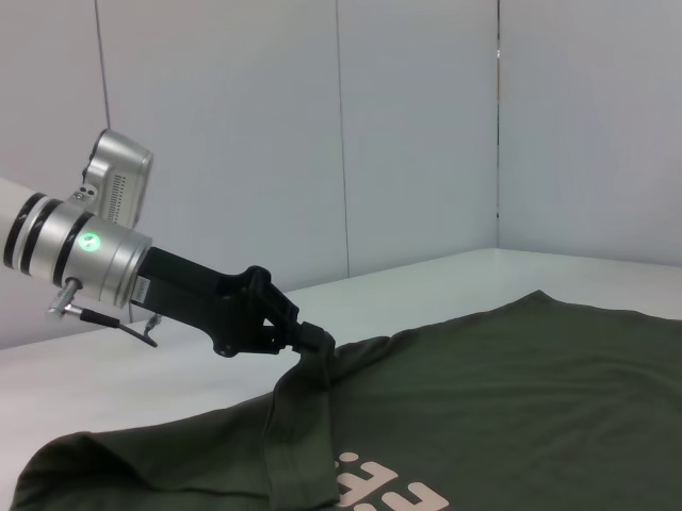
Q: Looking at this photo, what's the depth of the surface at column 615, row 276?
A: Around 101.8 cm.
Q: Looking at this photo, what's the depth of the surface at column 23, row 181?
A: Around 81.0 cm.
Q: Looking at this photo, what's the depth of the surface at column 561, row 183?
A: Around 123.0 cm.
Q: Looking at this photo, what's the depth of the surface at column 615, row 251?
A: Around 115.4 cm.
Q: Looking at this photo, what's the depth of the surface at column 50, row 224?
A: Around 43.1 cm.
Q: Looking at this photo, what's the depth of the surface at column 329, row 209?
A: Around 109.9 cm.
